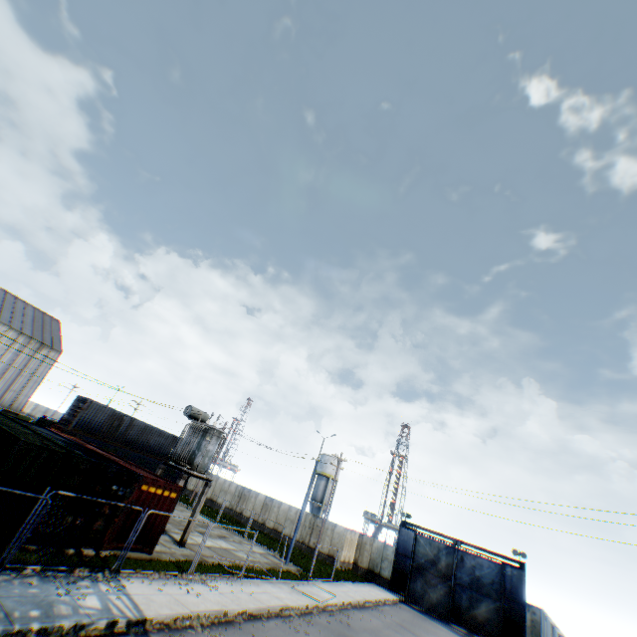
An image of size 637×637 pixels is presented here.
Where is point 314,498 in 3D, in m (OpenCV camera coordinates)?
(-0.76, 30.35, 53.81)

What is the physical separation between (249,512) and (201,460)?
24013mm

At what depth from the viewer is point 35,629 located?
748 cm

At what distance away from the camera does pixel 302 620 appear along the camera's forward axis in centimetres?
1487

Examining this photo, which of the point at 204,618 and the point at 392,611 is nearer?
the point at 204,618

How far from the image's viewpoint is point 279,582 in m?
18.8

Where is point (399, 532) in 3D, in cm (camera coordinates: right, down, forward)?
(846, 2237, 3322)

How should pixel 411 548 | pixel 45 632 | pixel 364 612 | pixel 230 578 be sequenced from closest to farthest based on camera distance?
pixel 45 632 → pixel 230 578 → pixel 364 612 → pixel 411 548

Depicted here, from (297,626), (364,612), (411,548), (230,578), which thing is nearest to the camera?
(297,626)

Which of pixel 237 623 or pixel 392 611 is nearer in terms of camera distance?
pixel 237 623

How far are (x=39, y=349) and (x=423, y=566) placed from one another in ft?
186

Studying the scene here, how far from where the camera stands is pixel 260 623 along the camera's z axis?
1282 centimetres

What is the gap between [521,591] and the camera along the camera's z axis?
88.4ft

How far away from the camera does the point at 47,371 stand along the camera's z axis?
153ft

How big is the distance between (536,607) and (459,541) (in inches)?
262

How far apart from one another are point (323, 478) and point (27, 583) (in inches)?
2011

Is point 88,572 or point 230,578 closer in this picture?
point 88,572

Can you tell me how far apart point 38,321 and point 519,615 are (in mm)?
70588

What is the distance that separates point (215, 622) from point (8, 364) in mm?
49752

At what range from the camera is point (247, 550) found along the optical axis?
23953 mm

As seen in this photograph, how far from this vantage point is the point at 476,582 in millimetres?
28547

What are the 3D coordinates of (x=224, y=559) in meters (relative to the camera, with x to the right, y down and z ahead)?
(-5.66, 14.52, 19.16)

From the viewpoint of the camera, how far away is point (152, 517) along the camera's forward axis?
15.4 meters
